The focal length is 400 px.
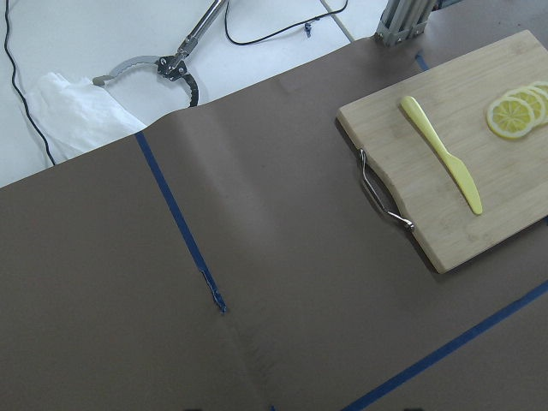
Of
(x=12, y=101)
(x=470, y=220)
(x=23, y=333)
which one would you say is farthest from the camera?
(x=12, y=101)

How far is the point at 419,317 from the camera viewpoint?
17.41 inches

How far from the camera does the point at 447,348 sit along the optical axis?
0.431 meters

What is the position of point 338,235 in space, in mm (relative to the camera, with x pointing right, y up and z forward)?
(76, -32, 474)

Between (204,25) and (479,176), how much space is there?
0.497m

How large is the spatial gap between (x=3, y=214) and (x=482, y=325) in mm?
562

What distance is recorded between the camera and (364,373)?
418 millimetres

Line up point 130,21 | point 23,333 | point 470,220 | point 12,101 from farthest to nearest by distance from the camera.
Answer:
point 130,21, point 12,101, point 470,220, point 23,333

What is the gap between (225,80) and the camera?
0.657m

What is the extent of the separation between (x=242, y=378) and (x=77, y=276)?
21.2cm

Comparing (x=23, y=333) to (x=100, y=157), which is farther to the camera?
(x=100, y=157)

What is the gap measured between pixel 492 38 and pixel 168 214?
0.541 meters

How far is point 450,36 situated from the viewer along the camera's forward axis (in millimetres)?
598

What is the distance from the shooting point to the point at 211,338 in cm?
42.4

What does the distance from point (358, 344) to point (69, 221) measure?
35.6 centimetres

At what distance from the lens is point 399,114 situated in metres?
0.529

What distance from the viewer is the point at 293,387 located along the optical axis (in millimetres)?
410

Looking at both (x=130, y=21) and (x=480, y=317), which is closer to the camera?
(x=480, y=317)

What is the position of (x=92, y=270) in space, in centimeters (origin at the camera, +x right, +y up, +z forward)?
(-20.3, -7.0, 44.5)

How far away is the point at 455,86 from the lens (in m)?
0.550

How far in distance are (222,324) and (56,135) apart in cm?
39.9

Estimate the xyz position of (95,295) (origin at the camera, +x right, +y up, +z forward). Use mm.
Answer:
(-195, -96, 434)
